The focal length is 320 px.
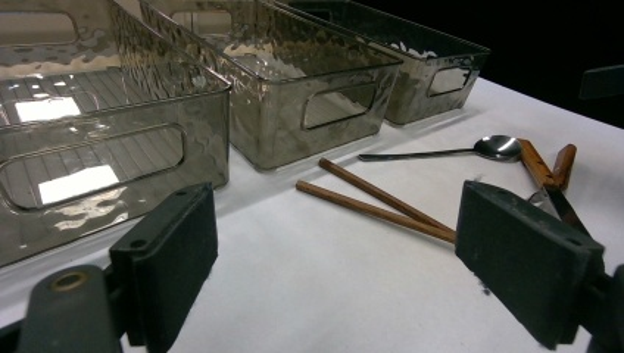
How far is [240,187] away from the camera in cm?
23.6

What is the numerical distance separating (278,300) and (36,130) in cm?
13.6

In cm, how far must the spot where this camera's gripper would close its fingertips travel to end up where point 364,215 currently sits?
12.3

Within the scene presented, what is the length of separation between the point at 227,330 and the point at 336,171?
0.493 feet

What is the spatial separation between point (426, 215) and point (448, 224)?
0.018 metres

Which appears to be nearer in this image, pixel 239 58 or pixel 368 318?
pixel 368 318

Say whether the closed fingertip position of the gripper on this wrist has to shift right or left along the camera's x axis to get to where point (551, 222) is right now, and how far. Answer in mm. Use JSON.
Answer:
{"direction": "right", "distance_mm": 41}

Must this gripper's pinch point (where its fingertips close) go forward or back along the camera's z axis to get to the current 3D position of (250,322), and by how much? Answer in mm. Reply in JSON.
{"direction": "forward", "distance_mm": 43}

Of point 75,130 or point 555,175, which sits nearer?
point 75,130

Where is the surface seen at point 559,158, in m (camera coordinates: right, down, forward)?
(0.259, -0.019, 0.327)

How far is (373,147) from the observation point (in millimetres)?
311

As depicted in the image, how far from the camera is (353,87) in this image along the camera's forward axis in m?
0.261

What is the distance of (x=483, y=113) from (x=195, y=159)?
15.23 inches

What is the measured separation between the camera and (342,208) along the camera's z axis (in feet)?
0.768

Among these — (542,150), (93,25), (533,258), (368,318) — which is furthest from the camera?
(542,150)

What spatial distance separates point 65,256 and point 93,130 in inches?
2.90

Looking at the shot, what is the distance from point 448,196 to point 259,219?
0.517ft

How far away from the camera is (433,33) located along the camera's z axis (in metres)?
0.438

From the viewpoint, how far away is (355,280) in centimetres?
18.5

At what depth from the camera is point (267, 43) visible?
0.467 meters

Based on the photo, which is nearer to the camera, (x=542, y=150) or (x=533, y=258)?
(x=533, y=258)

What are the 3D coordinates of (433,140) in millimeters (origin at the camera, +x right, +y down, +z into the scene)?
(132, -38, 342)

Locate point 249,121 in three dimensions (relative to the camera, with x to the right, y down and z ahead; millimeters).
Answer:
(-45, -41, 238)

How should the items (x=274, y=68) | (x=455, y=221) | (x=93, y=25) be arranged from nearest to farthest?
(x=455, y=221), (x=93, y=25), (x=274, y=68)

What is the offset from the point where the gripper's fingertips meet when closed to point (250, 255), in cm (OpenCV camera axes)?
(-4.6, 4.0, 7.6)

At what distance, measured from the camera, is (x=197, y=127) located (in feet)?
0.621

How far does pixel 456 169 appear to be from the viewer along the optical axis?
0.987ft
